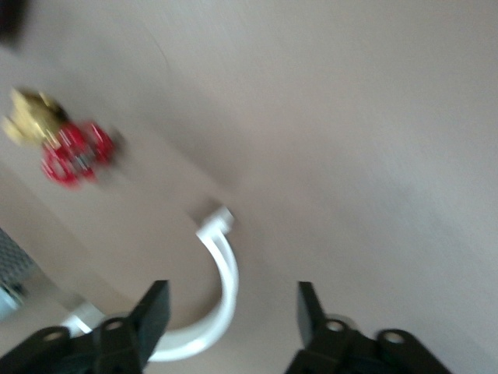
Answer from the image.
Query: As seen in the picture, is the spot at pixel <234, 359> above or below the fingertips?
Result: below
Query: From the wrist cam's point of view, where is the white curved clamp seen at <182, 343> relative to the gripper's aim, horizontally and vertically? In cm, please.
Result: left 5.5 cm and down 9.2 cm
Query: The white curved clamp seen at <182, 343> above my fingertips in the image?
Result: no
